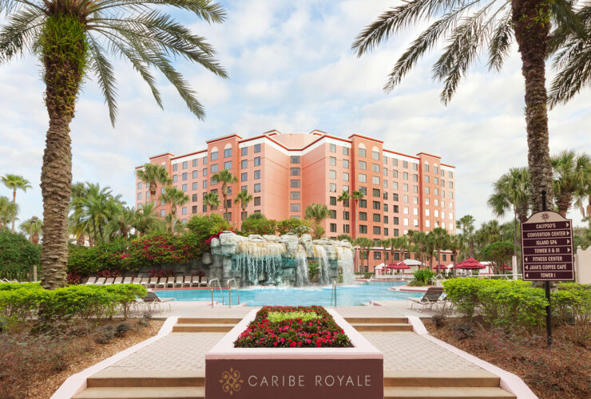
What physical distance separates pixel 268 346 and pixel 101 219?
36.6 m

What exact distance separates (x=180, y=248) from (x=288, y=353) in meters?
27.7

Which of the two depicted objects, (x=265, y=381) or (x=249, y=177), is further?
(x=249, y=177)

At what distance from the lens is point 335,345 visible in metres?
5.06

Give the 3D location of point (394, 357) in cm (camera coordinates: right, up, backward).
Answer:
(181, -290, -687)

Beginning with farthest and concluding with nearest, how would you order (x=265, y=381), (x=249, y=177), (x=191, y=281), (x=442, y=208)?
(x=442, y=208) > (x=249, y=177) > (x=191, y=281) > (x=265, y=381)

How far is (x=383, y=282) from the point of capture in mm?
38188

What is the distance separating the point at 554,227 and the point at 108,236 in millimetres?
38232

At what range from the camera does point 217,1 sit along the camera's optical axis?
10.8m

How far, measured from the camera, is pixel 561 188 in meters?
23.0

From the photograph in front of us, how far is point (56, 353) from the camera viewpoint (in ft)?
20.5

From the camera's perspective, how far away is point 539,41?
9188 mm

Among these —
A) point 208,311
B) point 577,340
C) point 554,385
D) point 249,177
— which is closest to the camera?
point 554,385

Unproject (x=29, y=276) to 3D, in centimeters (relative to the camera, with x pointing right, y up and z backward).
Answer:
(-1966, -569, -2769)

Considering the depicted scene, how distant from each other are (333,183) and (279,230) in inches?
911

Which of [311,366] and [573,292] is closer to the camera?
[311,366]

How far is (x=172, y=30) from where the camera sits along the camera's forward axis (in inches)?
437

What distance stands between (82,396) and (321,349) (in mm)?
3528

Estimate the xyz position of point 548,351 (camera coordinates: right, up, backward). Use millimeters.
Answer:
(4376, -2634, -6496)

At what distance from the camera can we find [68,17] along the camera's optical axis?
8.88 meters

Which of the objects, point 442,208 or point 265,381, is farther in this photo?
point 442,208

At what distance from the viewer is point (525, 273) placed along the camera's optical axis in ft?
24.7

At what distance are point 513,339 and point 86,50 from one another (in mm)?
11423
